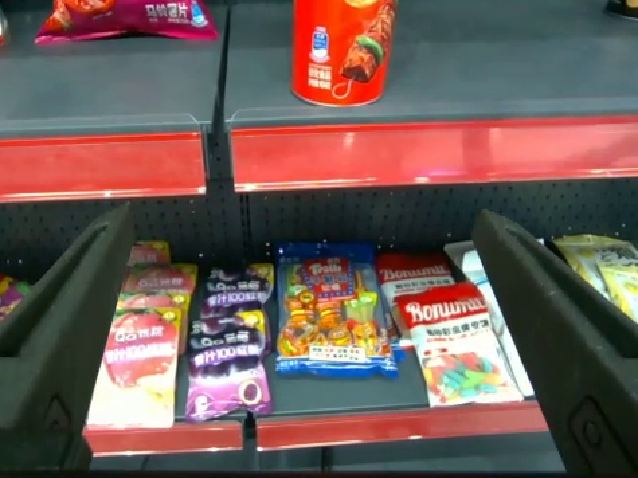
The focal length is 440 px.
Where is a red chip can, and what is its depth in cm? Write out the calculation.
Pixel: (344, 50)
Edges: (293, 50), (390, 50)
Apparent span = 390 - 293 = 97 px
Actual span ~ 6.2 cm
Depth = focal length * actual span / apparent span = 440 * 6.2 / 97 = 28.1 cm
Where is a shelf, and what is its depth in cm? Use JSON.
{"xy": [489, 69], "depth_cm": 32.7}
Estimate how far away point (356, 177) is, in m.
0.28
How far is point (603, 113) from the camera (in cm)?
27.3
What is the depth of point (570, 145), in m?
0.28
